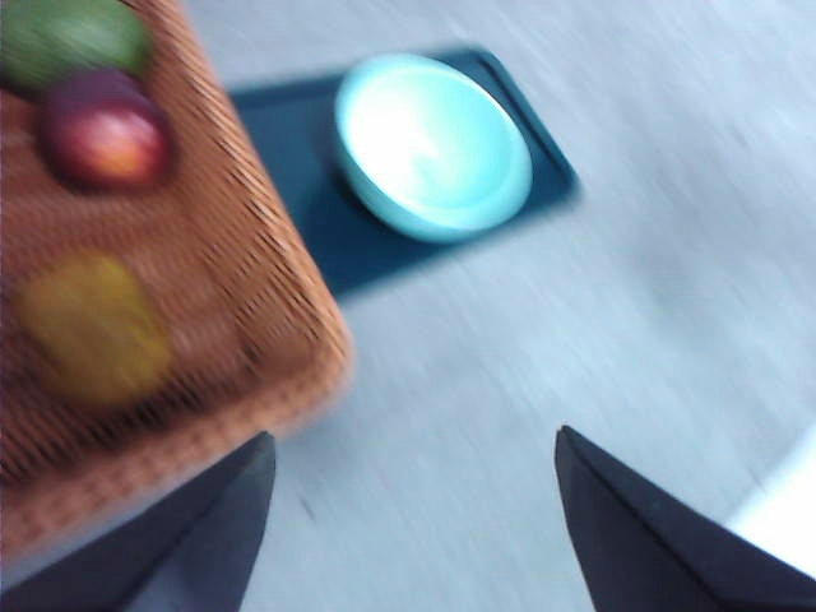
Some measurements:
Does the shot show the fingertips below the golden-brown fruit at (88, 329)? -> Yes.
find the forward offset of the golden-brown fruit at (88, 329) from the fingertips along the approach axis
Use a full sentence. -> To be level with the golden-brown fruit at (88, 329), the gripper must still advance 12.0 centimetres.
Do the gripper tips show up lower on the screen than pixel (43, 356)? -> Yes.
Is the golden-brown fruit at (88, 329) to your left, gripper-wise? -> Yes.
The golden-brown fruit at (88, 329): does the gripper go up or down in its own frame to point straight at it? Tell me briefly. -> It's down in the gripper's frame.
